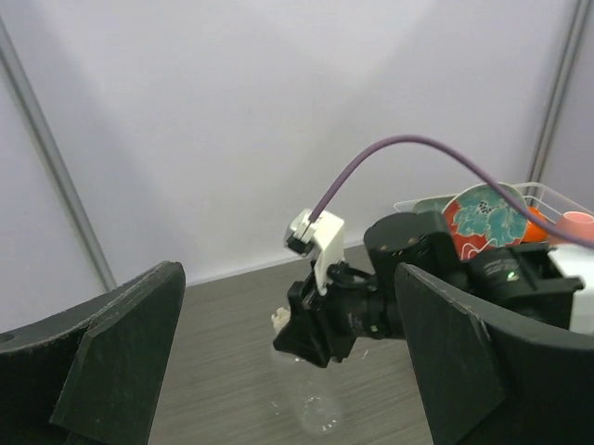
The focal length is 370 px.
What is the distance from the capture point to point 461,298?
4.02 inches

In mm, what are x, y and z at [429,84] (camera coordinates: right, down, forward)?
(307, -327, 846)

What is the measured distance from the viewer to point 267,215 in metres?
0.889

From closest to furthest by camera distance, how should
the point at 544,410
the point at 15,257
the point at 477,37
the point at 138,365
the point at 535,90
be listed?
the point at 544,410 < the point at 138,365 < the point at 15,257 < the point at 477,37 < the point at 535,90

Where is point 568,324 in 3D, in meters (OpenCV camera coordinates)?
(0.201, 0.074, 0.267)

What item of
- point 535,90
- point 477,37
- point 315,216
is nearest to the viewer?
point 315,216

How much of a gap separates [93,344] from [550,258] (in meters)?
0.331

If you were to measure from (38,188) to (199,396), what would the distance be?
18.10 inches

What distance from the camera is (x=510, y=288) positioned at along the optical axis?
0.897 ft

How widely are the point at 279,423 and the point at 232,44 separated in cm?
67.9

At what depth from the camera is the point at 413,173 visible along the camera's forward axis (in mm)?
950

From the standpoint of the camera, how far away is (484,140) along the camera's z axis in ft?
3.166

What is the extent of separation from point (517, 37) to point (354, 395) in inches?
34.47

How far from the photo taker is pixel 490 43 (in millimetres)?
839

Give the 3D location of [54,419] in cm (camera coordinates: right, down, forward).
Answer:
(-4.7, 3.7, 6.9)

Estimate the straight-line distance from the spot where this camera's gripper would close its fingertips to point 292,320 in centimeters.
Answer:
24.3

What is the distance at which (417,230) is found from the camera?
28.1 cm

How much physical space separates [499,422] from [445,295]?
3.5 centimetres

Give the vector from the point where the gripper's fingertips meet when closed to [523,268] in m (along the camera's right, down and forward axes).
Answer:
(0.184, 0.017, 0.140)

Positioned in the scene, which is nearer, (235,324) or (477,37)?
(235,324)

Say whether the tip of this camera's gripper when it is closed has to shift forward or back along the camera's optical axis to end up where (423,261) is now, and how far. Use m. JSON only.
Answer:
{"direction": "forward", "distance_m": 0.130}

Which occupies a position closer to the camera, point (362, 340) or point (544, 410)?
point (544, 410)

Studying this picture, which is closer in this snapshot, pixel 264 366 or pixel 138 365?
pixel 138 365

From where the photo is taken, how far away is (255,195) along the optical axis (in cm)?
85.5

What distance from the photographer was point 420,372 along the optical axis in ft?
0.396

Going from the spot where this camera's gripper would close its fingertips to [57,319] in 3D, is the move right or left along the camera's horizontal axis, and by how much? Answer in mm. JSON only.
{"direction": "left", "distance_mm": 55}

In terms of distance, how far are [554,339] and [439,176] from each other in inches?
38.61
